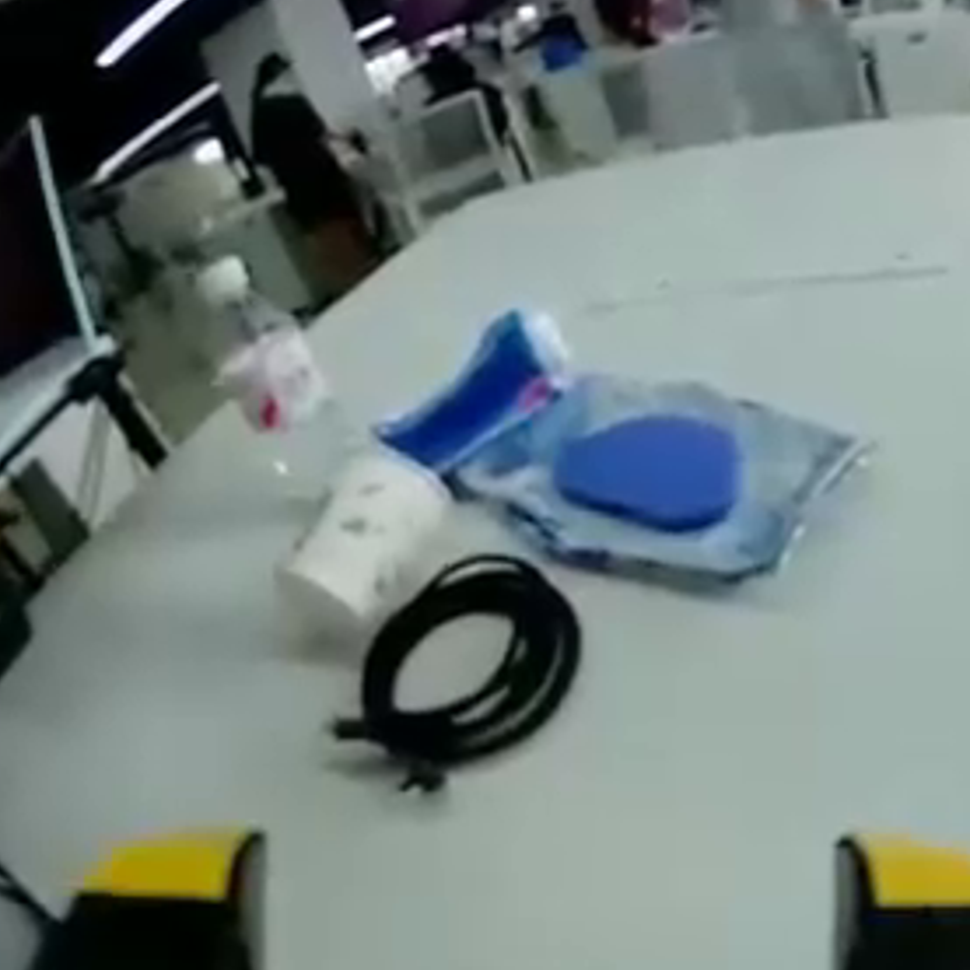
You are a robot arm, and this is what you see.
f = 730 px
I'm curious how wide the cup located at column 344, row 572 is. Use m. Number only. Answer: 0.054
What's your best estimate of how long the cup located at column 344, row 572 is in m? Number only. Answer: 0.098
In the actual world, the blue pouch located at column 789, row 456 is how far from the cup located at column 344, row 572 in m? Number only. Answer: 0.219
What depth does the camera see the cup located at column 344, row 572 at in m? Number only. Answer: 0.337
The blue pouch located at column 789, row 456 is how far from the camera in m? Number only. Answer: 0.338
